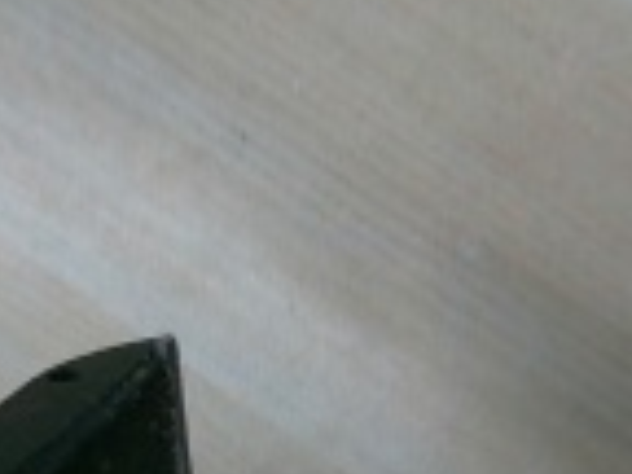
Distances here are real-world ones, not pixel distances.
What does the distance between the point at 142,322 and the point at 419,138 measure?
2.11 inches

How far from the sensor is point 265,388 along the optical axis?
159 mm

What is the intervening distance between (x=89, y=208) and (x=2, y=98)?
21mm

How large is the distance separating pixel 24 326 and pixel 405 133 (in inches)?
2.75

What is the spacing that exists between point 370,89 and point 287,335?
4.1 cm

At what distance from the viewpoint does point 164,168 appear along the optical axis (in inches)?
6.29

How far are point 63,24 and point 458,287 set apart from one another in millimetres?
73

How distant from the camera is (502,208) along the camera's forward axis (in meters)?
0.146

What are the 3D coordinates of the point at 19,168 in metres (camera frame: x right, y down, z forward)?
(-0.045, -0.010, 0.166)

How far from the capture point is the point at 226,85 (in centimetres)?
15.6

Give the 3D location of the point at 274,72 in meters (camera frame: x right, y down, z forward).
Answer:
(-0.005, -0.025, 0.154)

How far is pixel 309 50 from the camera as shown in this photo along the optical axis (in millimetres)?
152

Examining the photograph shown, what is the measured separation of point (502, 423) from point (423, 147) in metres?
0.045

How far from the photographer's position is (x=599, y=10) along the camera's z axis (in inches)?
5.52

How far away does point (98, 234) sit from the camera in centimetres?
16.3

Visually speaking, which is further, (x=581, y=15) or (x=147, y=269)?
(x=147, y=269)

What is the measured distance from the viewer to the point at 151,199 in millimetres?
161

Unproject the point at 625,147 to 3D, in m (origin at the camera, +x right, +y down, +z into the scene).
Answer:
(0.047, -0.014, 0.141)

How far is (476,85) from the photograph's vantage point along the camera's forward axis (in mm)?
146
